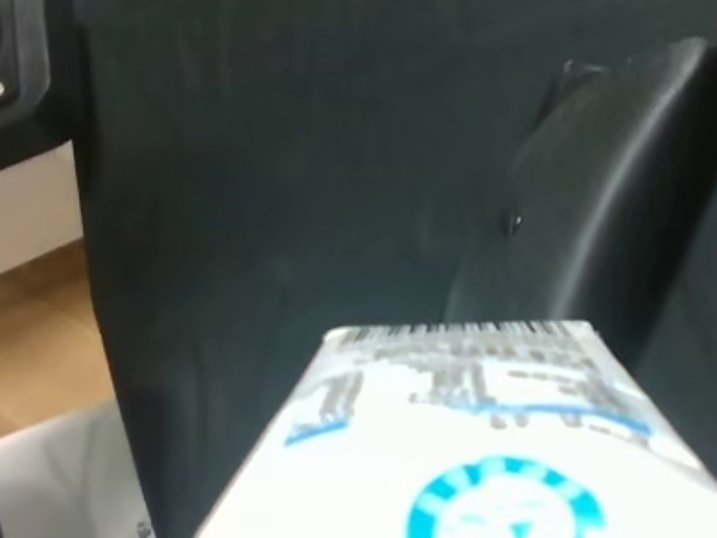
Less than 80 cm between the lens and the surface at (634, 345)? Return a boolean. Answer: True
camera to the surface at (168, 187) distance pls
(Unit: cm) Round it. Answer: About 50 cm
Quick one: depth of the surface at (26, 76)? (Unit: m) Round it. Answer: About 0.51 m
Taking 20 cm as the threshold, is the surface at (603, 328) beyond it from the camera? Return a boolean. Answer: True
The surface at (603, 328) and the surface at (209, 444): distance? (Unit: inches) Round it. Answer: About 7 in
